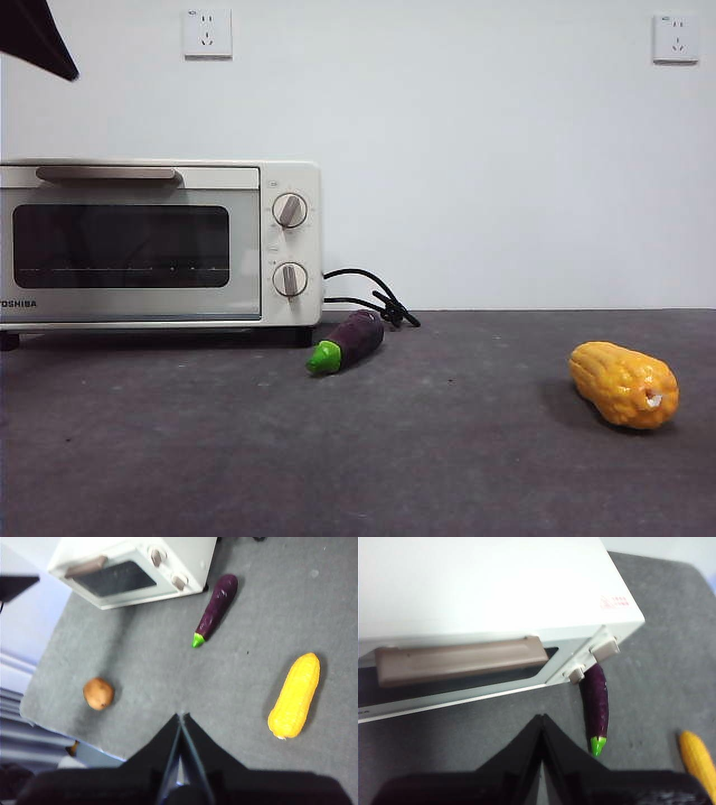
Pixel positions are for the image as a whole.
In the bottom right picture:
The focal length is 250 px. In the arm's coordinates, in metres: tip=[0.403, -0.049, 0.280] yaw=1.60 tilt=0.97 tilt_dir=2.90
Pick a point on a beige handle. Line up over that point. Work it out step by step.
Beige handle: pixel (459, 660)
Going straight down, the gripper lands at: (469, 795)
Error right in the image ≈ -0.044 m
Error up in the image ≈ 0.076 m
Image right, in the arm's axes = (cos(yaw), sin(yaw)) = (cos(1.60), sin(1.60)) = (-0.029, 1.000)
Image up, in the arm's axes = (-sin(yaw), cos(yaw)) = (-1.000, -0.029)
Move = error right · image right + error up · image up = -0.044 · (-0.029, 1.000) + 0.076 · (-1.000, -0.029) = (-0.075, -0.046) m
Goal = tip + move = (0.403, -0.049) + (-0.075, -0.046) = (0.328, -0.095) m
Distance to move = √((-0.075)² + (-0.046)²) = 0.088 m
Already lined up (within 0.02 m)? 0.088 ≥ 0.02, so no
